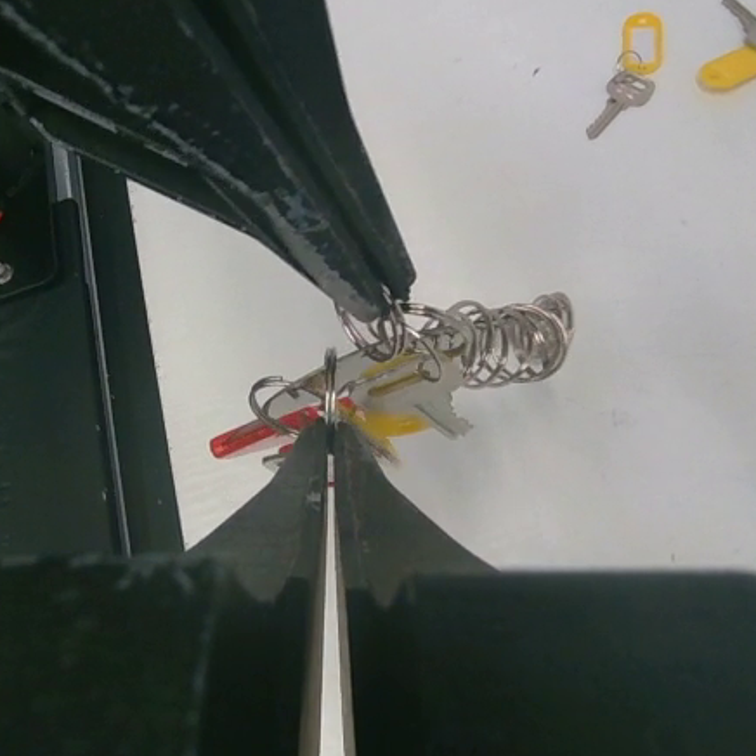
Would telling the robot to swing its gripper rightward in the camera frame send it toward it or away from it, with respect to the solid-tag key at pixel (630,91)?
[A] away from it [B] toward it
[B] toward it
Should an alarm that triggers when the solid-tag key at pixel (630,91) is left of the gripper in the camera view stay silent?
[A] no [B] yes
[B] yes
With pixel columns counted from the left edge, is the centre column minus the yellow tag at pixel (725,73)'s column negative or positive?
[A] negative [B] positive
[A] negative
Which way should a virtual pan shift the view, left or right, so that the yellow tag at pixel (725,73) drifts toward the edge?
[A] right [B] left
[B] left
